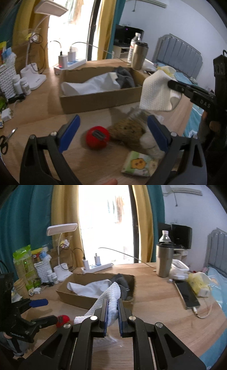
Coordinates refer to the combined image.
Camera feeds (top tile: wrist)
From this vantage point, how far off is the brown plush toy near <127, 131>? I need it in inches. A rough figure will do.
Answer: 6 inches
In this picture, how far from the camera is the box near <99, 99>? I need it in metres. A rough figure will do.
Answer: 0.20 metres
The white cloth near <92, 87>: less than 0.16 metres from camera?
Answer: no
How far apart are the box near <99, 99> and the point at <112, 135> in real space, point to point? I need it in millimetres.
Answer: 85 millimetres
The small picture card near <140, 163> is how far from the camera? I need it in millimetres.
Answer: 111 millimetres
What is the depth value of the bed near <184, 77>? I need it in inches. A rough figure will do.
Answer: 60 inches
